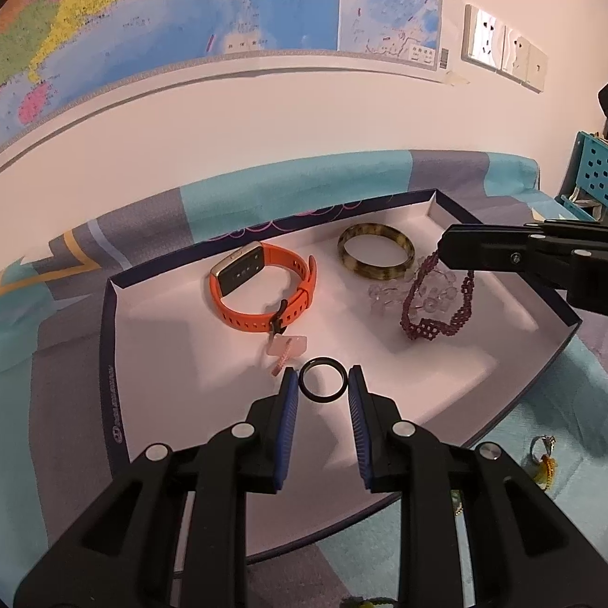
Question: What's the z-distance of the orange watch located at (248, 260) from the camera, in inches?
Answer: about 7.5 in

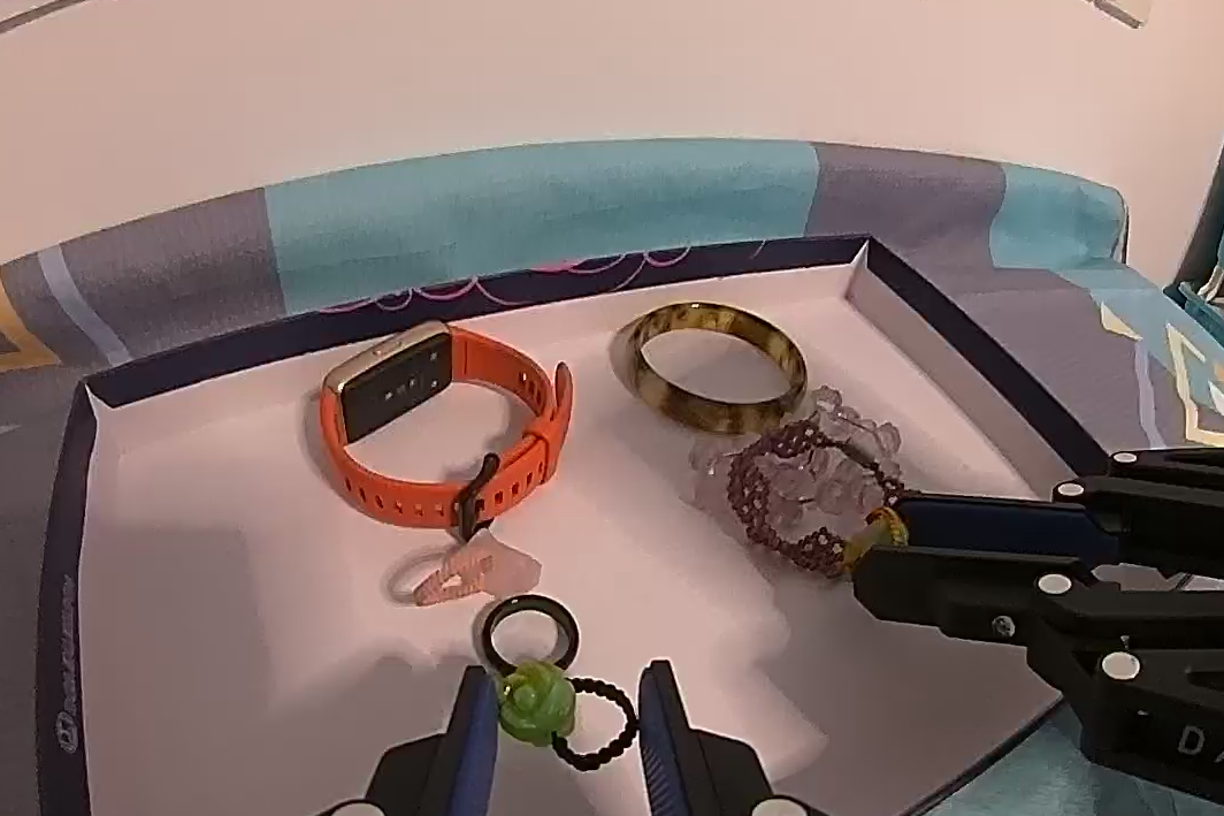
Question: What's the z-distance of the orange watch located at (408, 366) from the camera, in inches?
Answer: about 7.8 in

